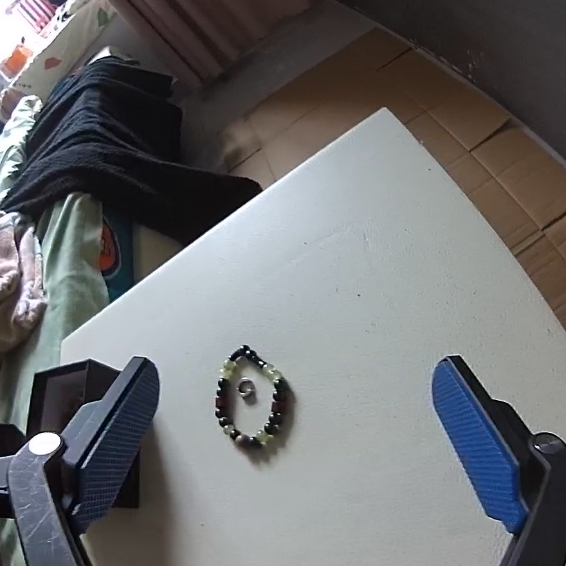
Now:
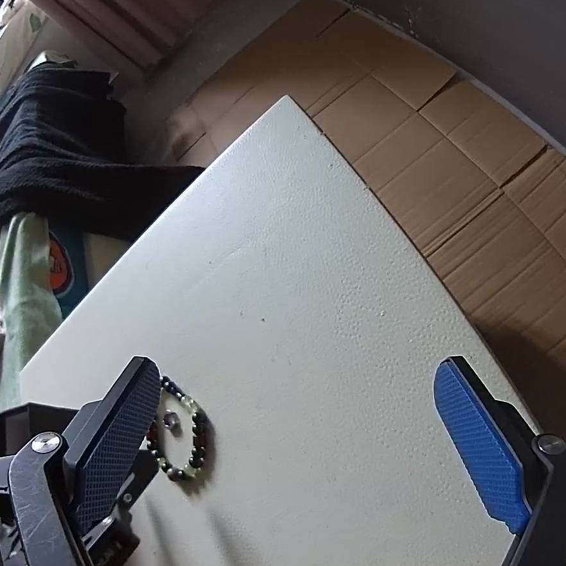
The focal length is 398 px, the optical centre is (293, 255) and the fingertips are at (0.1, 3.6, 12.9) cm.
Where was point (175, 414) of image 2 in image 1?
[251, 383]
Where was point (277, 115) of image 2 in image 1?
[376, 124]
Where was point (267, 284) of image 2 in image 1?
[364, 266]
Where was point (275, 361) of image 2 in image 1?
[369, 333]
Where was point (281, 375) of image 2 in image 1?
[373, 346]
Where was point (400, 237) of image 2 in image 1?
[497, 240]
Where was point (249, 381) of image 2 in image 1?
[339, 351]
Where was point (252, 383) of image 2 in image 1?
[342, 353]
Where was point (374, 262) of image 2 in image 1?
[473, 257]
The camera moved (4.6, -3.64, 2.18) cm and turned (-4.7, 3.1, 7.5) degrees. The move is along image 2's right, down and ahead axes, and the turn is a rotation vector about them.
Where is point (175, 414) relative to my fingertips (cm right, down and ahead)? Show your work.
Match in image 1: (251, 383)
Lens distortion: too large to triangulate
Depth ≈ 23.8 cm
Right of the camera ≈ -7.7 cm
Down from the camera ≈ 10.4 cm
From the fingertips = (right, down, depth) - fingertips = (-7.7, 10.4, 23.8) - (0.1, 3.6, 12.9) = (-7.8, 6.8, 10.9) cm
If I closed now, would that point be between the fingertips? no
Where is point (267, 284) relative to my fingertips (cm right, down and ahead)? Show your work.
Match in image 1: (364, 266)
Lens distortion: small
With the camera's turn undone = (364, 266) rotated by (4.7, -3.1, -7.5) degrees = (341, 226)
Disparity in x = 341 - 267 = 74 px
Pixels from centre = 341 - 293 = 48 px
Depth = (focal length × move right - pixels from centre × move ahead) / disparity = (398 × 4.6 - 48 × 2.18) / 74 = (1830.8 - 104.64) / 74 = 1726.16 / 74 = 23.3 cm
Right of the camera = (x - centre x) × depth / focal length = (267 - 293) × 23.3 / 398 = -1.5 cm
Down from the camera = (y - centre y) × depth / focal length = (284 - 255) × 23.3 / 398 = 1.7 cm
From the fingertips = (right, down, depth) - fingertips = (-1.5, 1.7, 23.3) - (0.1, 3.6, 12.9) = (-1.6, -1.9, 10.4) cm
If I closed now, would that point be between the fingertips? no
